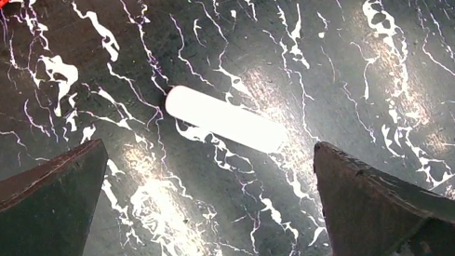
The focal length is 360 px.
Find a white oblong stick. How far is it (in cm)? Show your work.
Location: (190, 105)
Opposite edges: (167, 97), (282, 141)
Apparent span = √((282 - 167)² + (141 - 97)²) = 123 px
Actual span ≈ 10.6 cm
Distance from the camera = focal length · actual span / apparent span = 360 · 10.6 / 123 = 31.0 cm
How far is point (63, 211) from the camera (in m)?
0.110
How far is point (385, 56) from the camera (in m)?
0.367
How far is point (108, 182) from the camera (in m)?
0.347
